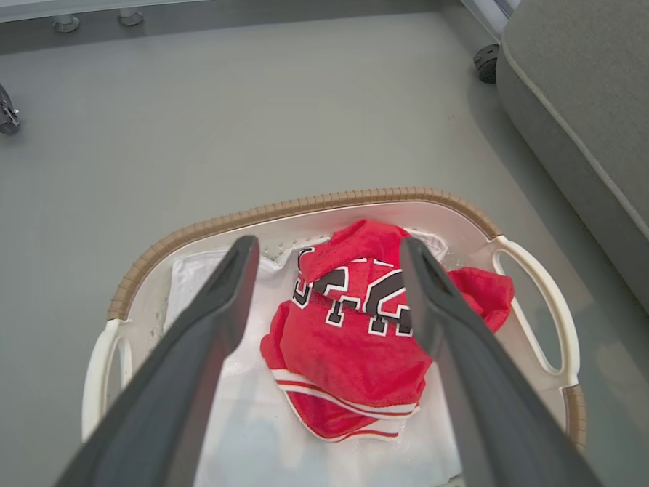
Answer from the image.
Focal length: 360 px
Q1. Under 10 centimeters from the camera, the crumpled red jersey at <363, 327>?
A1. No.

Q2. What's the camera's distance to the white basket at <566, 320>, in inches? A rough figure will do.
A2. Around 9 inches.

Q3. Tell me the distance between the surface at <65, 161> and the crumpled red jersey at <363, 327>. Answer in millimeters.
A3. Around 411 millimeters.

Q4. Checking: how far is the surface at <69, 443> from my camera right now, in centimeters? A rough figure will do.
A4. Around 31 centimeters.

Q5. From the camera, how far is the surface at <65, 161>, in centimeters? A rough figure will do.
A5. Around 42 centimeters.

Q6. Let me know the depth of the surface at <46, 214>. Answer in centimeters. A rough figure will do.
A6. Around 39 centimeters.

